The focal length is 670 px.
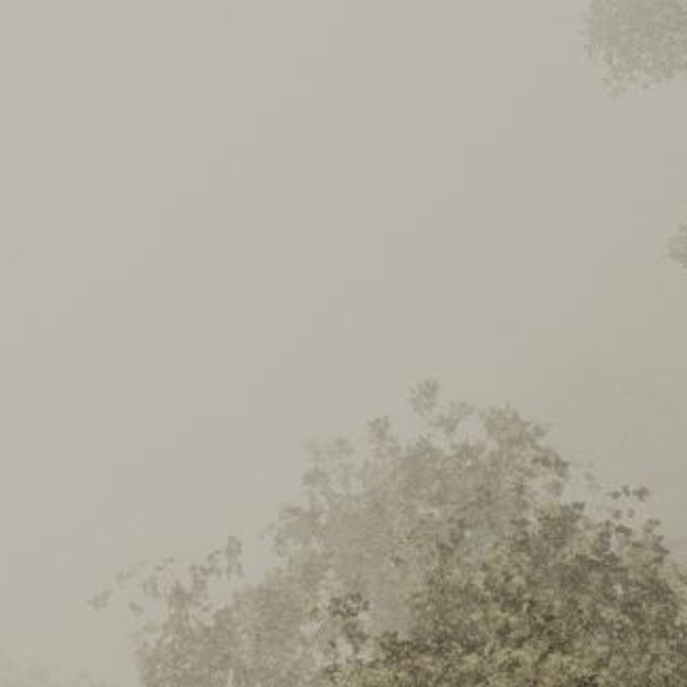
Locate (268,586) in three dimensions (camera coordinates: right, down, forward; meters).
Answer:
(-1.45, 4.98, 13.30)

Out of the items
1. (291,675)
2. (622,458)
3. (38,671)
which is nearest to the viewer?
(291,675)

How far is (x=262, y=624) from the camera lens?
1173 centimetres

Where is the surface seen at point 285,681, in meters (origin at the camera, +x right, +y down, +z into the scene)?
(-0.98, 5.93, 11.23)

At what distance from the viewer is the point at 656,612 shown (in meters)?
8.29

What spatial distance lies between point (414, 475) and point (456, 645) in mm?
6219

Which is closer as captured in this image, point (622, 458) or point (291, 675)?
point (291, 675)

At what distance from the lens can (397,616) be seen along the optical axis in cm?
1492

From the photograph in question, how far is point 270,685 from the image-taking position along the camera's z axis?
1202cm

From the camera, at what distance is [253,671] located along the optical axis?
11771 mm

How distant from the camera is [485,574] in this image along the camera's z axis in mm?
7532

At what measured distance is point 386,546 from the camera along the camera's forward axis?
15.0 meters

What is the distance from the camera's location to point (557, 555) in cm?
908

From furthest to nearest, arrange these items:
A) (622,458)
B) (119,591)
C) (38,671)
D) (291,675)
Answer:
(119,591) → (622,458) → (38,671) → (291,675)

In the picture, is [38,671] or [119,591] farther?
[119,591]

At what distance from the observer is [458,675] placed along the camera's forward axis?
7.03 metres

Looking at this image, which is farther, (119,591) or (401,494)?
(119,591)
